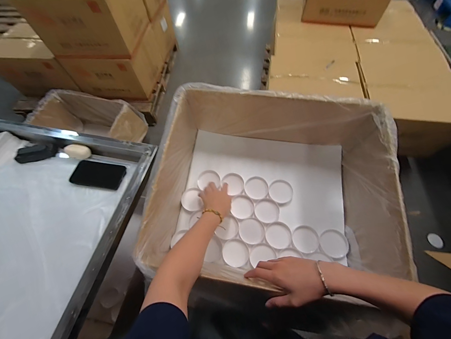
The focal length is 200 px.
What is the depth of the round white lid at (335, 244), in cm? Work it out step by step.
Edge pixels: (319, 244), (348, 244)
Physical size ~ 8.4 cm
Size in pixels = 348 - 319 = 29 px
Distance from the camera = focal length * physical size / size in pixels = 200 * 8.4 / 29 = 57.9 cm
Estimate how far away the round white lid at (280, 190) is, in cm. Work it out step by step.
Edge pixels: (280, 179), (280, 204)
Physical size ~ 8.0 cm
Size in pixels = 204 - 179 = 25 px
Distance from the camera = focal length * physical size / size in pixels = 200 * 8.0 / 25 = 64.0 cm
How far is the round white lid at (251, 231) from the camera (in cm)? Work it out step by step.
Edge pixels: (251, 218), (251, 245)
Physical size ~ 8.3 cm
Size in pixels = 245 - 218 = 27 px
Distance from the camera = focal length * physical size / size in pixels = 200 * 8.3 / 27 = 61.5 cm
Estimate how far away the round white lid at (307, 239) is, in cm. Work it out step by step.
Edge pixels: (305, 225), (305, 254)
Physical size ~ 8.4 cm
Size in pixels = 254 - 225 = 29 px
Distance from the camera = focal length * physical size / size in pixels = 200 * 8.4 / 29 = 57.9 cm
